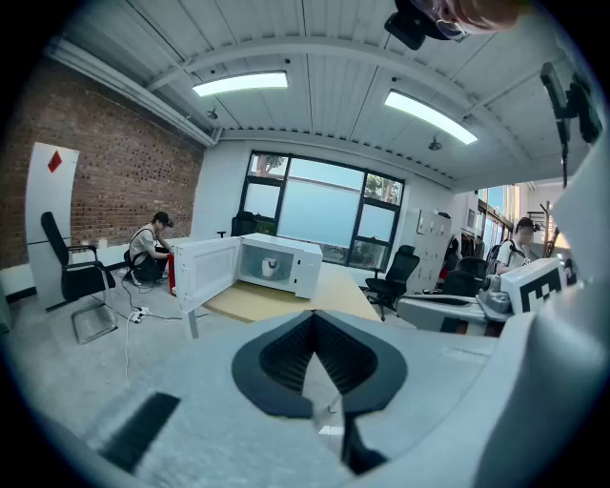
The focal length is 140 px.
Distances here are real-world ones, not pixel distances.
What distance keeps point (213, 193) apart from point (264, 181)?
1.119 metres

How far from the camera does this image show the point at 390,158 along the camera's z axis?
2.294 meters

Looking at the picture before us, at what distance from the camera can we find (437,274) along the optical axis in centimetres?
221.3

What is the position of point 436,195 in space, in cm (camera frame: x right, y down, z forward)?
(281.8, -102.9, 241.9)

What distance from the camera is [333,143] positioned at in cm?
230.1

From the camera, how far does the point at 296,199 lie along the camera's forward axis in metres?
2.742

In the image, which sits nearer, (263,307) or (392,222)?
(263,307)

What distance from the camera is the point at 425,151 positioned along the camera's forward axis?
5.937 feet

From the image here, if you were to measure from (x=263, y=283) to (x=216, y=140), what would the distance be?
3.180 metres

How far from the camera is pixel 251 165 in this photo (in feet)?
8.603

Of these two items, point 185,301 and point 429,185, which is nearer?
point 185,301

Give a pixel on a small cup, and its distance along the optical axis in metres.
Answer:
(270, 268), 0.766 metres

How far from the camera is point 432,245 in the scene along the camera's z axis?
2157 millimetres

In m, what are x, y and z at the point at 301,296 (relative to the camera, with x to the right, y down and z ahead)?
(-0.024, 0.274, 0.704)

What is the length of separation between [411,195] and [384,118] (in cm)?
162.8

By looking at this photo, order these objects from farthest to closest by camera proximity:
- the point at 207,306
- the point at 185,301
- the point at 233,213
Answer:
the point at 233,213 > the point at 207,306 > the point at 185,301

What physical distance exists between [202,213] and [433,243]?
4.618 meters

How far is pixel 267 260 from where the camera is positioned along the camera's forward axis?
75.9cm
